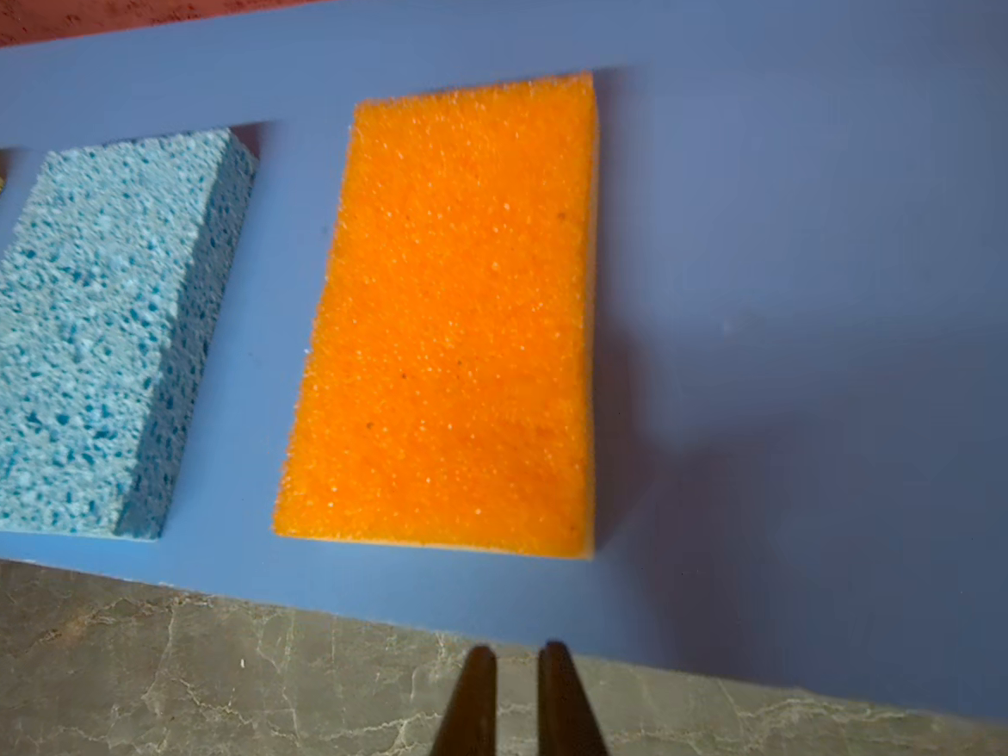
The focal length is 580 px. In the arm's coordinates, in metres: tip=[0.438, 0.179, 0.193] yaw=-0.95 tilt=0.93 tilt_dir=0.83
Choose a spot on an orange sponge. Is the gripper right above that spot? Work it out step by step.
Orange sponge: at (450, 312)
Spot straight below the gripper: (609, 656)
Error right in the picture ≈ -0.015 m
Error up in the picture ≈ 0.071 m
Picture right, in the arm's axes = (cos(yaw), sin(yaw)) = (cos(-0.95), sin(-0.95)) = (0.582, -0.813)
Picture up, in the arm's axes = (-sin(yaw), cos(yaw)) = (0.813, 0.582)
Move = error right × picture right + error up × picture up = -0.015 × (0.582, -0.813) + 0.071 × (0.813, 0.582) = (0.049, 0.054) m
Target = tip + move = (0.438, 0.179) + (0.049, 0.054) = (0.487, 0.233) m
Length of the move = √(0.049² + 0.054²) = 0.073 m
Lined up (within 0.02 m)? 0.073 ≥ 0.02, so no
